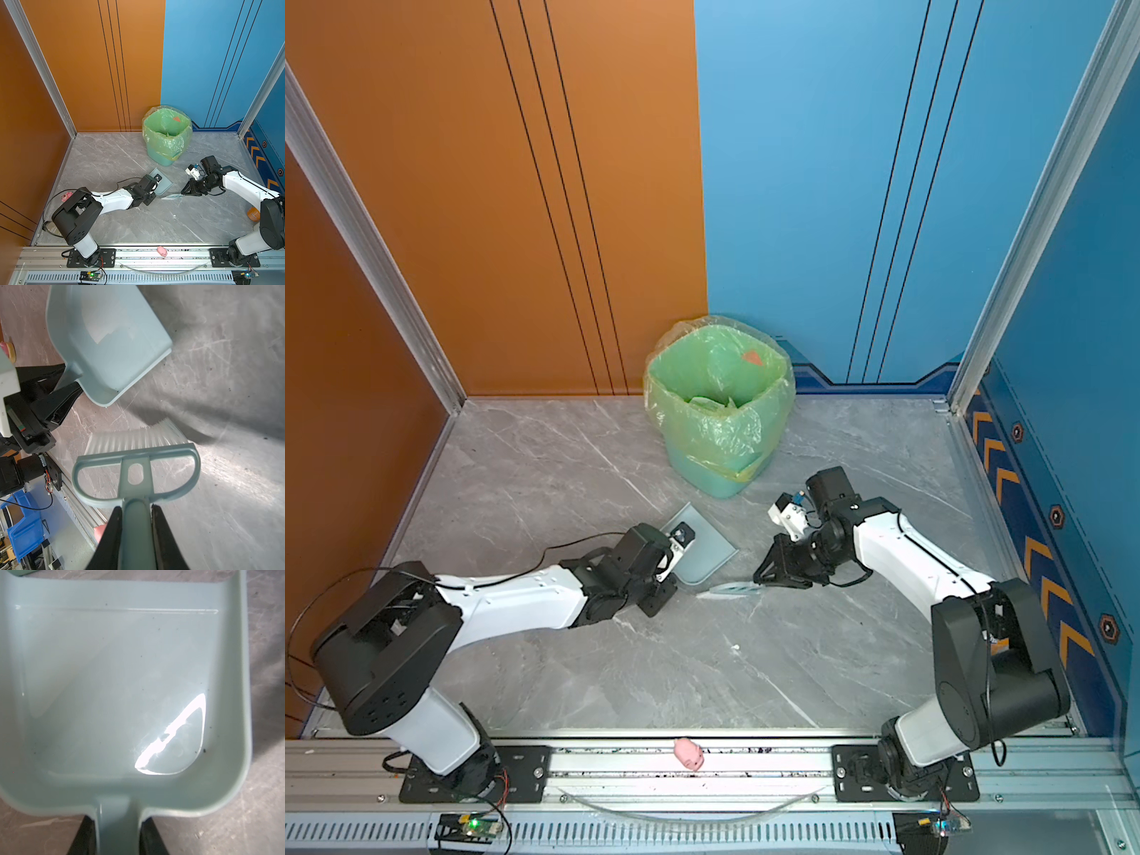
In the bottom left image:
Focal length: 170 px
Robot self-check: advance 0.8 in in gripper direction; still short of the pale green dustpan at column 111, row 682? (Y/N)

Y

